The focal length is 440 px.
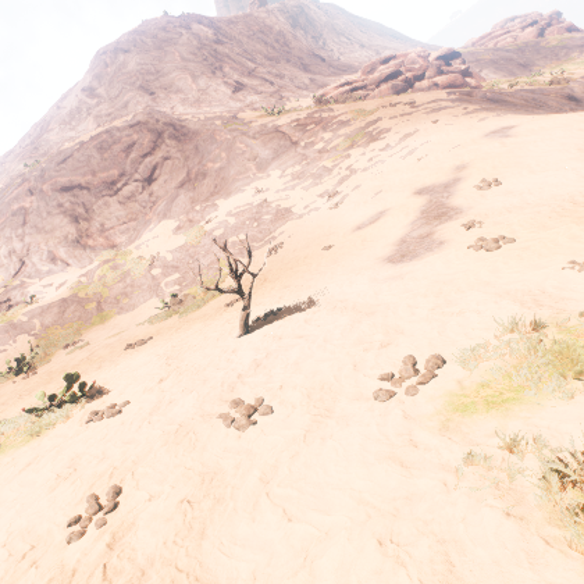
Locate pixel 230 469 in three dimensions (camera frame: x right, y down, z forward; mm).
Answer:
(-594, 1689, 4109)

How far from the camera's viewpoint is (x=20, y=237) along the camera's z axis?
24785 mm

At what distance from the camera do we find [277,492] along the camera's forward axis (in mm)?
3540

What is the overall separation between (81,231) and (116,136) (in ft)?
21.7

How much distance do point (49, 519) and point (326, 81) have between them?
49802mm

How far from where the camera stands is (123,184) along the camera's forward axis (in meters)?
26.2

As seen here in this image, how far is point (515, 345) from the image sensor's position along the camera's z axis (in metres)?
4.56

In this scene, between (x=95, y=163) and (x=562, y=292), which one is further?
(x=95, y=163)

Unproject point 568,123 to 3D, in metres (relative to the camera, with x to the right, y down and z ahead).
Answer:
(8.34, -5.08, 14.15)

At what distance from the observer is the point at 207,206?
72.1 ft

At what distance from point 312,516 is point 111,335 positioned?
43.1 ft

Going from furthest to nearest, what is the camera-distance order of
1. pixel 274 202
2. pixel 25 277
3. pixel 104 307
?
pixel 25 277
pixel 274 202
pixel 104 307

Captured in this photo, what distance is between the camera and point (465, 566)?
7.75 feet

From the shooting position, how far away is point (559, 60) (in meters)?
52.8

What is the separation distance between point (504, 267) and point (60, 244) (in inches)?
937

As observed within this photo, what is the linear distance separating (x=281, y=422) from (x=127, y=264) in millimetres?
16935

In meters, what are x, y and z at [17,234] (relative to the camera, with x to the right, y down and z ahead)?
(-15.58, -3.22, 24.93)

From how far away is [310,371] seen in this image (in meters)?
5.79

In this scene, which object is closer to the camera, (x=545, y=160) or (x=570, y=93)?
(x=545, y=160)

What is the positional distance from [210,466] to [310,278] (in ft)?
24.5

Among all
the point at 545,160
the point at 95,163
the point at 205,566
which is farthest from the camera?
the point at 95,163

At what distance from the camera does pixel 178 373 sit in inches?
307
